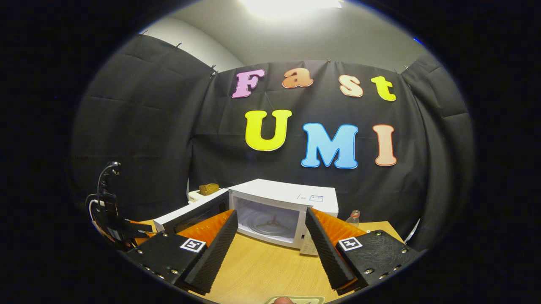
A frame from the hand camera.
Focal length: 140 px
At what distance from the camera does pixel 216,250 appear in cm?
7.0 cm.

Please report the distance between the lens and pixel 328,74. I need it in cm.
79.1 cm.

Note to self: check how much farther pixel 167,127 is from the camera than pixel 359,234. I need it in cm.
82.2 cm.

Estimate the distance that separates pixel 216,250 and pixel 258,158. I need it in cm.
85.0 cm.

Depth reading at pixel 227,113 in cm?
98.7 cm.

